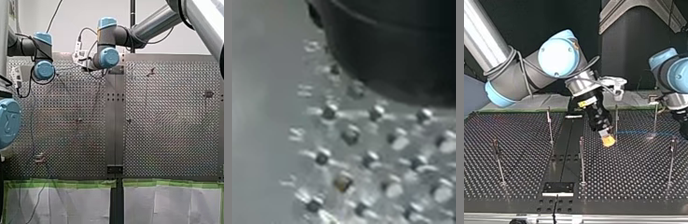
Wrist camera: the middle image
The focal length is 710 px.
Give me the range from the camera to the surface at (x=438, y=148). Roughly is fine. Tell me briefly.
Maybe 287 mm.
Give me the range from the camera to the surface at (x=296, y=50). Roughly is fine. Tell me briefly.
Maybe 320 mm.
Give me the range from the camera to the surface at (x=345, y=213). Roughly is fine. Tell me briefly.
Maybe 286 mm.
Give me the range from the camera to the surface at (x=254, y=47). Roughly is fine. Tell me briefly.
Maybe 326 mm.
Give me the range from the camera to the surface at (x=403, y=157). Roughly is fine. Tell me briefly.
Maybe 287 mm.
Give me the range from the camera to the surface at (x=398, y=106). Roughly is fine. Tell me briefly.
Maybe 295 mm.
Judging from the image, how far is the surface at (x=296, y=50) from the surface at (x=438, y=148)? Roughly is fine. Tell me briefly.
I get 78 mm.
